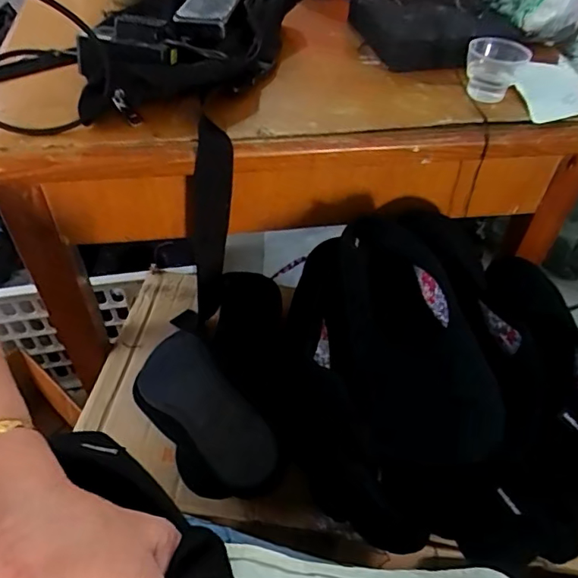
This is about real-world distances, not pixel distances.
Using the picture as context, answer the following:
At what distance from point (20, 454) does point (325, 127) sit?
34.0 cm

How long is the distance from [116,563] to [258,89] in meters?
0.392

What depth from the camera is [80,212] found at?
47.6cm

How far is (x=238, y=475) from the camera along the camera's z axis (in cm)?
42.6

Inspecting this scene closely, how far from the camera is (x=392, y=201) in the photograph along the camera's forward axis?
0.527 meters

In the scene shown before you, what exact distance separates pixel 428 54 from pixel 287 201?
8.55 inches

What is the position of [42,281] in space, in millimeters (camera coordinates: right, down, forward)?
(-253, -7, 522)

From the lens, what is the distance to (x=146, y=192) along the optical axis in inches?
18.04

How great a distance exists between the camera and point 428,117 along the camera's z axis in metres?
0.466

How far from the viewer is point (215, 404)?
465mm

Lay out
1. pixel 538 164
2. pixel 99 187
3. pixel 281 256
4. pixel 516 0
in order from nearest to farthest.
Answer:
pixel 99 187, pixel 538 164, pixel 516 0, pixel 281 256

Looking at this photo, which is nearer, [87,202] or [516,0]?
[87,202]

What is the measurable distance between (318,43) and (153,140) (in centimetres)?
24.6

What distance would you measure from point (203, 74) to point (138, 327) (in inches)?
13.18

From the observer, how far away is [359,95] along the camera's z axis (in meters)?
0.494

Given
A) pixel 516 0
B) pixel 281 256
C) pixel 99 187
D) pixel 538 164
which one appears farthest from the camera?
pixel 281 256

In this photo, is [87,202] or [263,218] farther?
[263,218]

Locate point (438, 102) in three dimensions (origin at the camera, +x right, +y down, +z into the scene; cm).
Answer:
(14.3, -17.8, 48.5)

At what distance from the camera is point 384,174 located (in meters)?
0.485

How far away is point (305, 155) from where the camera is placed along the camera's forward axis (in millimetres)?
445

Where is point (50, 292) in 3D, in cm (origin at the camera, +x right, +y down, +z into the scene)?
(-25.0, 0.4, 53.4)

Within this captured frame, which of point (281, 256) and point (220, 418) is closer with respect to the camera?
point (220, 418)

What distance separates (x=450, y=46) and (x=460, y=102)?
69 millimetres
